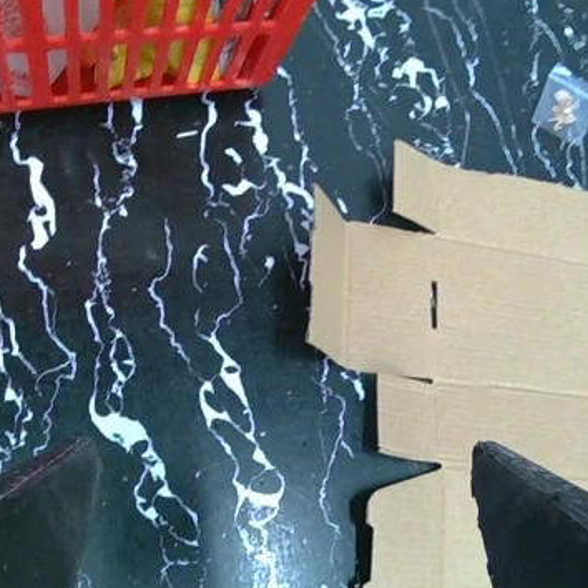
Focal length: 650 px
sideways offset the cardboard at (x=532, y=323) vs gripper -> right by 148 mm
How far forward is the cardboard at (x=532, y=323), measured from the fingertips along where the gripper points? -> 194 mm
